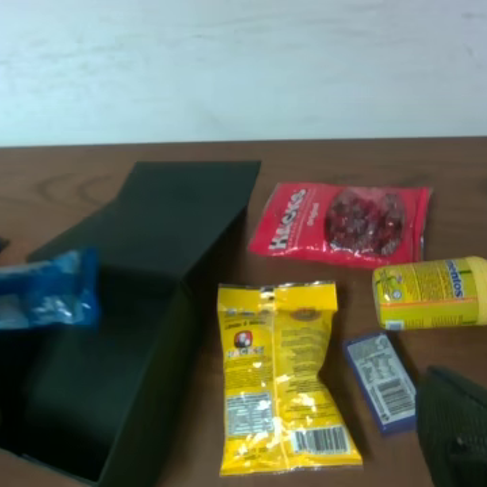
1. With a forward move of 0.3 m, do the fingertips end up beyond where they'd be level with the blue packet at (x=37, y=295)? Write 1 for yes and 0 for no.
1
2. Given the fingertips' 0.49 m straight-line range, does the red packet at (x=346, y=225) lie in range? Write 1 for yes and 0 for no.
1
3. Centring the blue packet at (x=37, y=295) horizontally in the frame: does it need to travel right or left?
Right.
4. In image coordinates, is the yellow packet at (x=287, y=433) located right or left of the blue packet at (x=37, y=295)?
Right.
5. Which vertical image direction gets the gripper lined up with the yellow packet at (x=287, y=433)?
Down.
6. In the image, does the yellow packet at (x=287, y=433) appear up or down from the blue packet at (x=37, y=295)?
Down.
